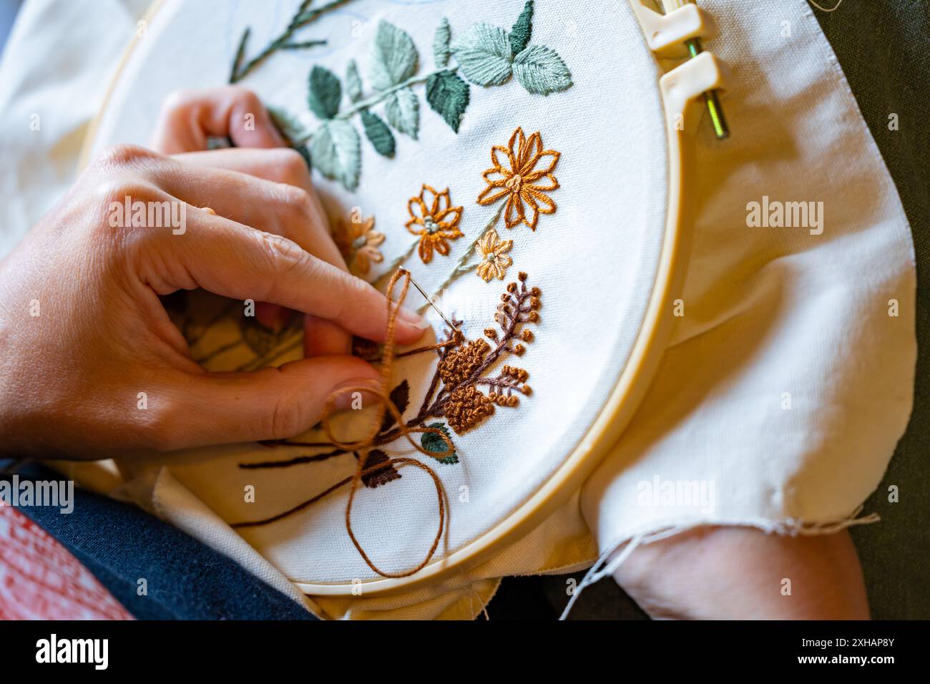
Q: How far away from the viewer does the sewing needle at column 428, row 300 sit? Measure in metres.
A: 0.317 metres
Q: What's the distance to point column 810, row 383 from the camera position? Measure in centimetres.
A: 27.7 centimetres
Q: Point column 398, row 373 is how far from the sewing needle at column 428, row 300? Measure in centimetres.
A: 2.4 centimetres
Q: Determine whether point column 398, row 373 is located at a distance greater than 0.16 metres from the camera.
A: yes
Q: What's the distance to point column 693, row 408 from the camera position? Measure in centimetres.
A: 28.6 centimetres
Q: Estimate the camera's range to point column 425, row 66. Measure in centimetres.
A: 32.6 centimetres
